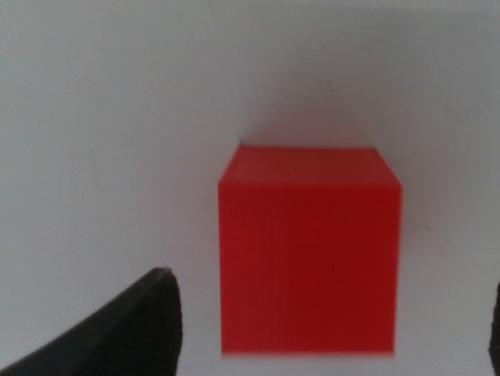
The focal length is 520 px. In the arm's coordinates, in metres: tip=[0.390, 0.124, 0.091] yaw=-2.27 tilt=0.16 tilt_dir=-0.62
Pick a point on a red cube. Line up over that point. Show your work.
Red cube: pixel (309, 249)
Where the gripper would land: (335, 260)
Error right in the picture ≈ -0.007 m
Error up in the picture ≈ 0.004 m
Picture right, in the arm's axes = (cos(yaw), sin(yaw)) = (cos(-2.27), sin(-2.27)) = (-0.644, -0.765)
Picture up, in the arm's axes = (-sin(yaw), cos(yaw)) = (0.765, -0.644)
Move = error right × picture right + error up × picture up = -0.007 × (-0.644, -0.765) + 0.004 × (0.765, -0.644) = (0.008, 0.003) m
Target = tip + move = (0.390, 0.124) + (0.008, 0.003) = (0.398, 0.127) m
Length of the move = √(0.008² + 0.003²) = 0.009 m
Lined up before the move (within 0.02 m)? 0.009 < 0.02, so yes
